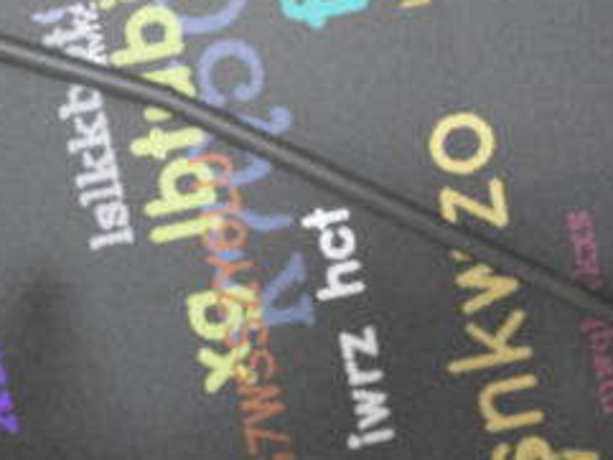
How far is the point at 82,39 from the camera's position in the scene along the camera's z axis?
0.135m

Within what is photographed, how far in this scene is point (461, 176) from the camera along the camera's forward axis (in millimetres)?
142

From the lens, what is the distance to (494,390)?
0.487 feet

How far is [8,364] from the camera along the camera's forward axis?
14.4cm

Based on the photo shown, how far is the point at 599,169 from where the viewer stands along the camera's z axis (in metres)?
0.142

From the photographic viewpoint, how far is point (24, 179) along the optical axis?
5.46 inches

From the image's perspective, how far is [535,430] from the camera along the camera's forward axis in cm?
15.0
